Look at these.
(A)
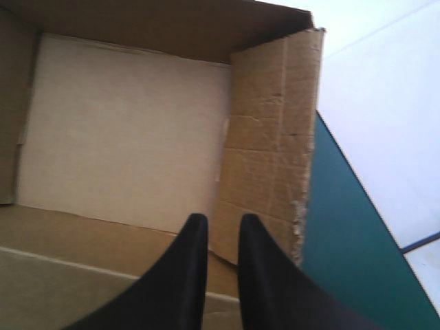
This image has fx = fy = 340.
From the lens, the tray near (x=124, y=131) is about 33.9 centimeters away.
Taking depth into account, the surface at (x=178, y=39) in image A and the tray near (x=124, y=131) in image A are 10.6 centimeters apart.
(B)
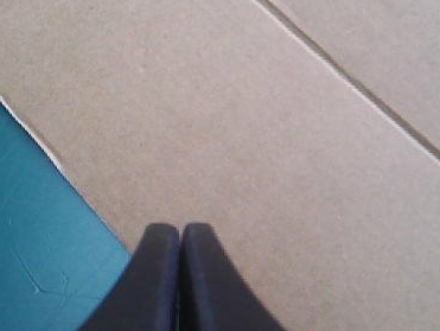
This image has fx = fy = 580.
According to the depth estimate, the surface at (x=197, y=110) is 22.6 centimeters from the camera.
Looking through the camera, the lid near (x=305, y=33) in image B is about 23.4 centimeters away.
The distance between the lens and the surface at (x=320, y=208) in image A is 32.8 centimeters.
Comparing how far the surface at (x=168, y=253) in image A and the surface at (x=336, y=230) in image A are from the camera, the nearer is the surface at (x=168, y=253) in image A.
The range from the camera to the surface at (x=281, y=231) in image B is 21.7 centimeters.
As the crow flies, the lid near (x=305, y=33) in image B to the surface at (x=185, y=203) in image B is 8.3 centimeters.
